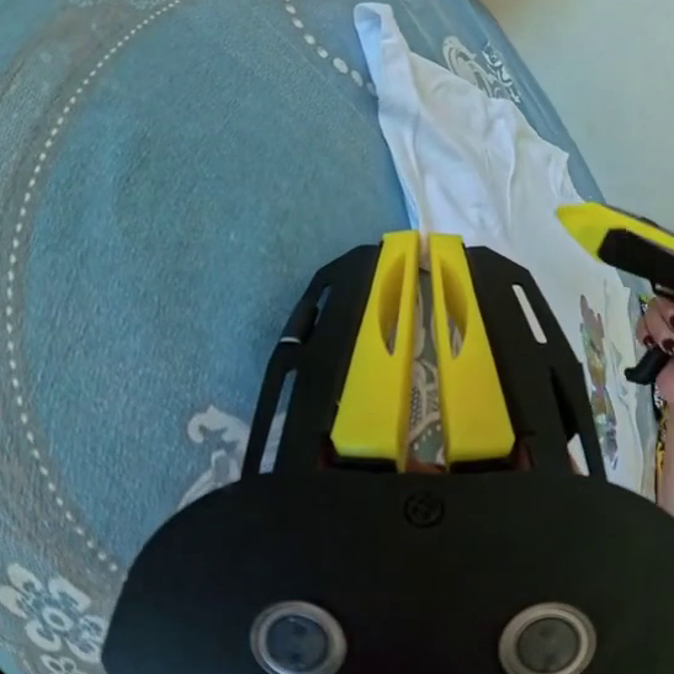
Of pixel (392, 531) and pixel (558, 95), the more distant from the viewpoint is pixel (558, 95).
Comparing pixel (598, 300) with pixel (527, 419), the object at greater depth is pixel (598, 300).
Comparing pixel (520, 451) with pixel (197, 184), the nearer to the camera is pixel (520, 451).
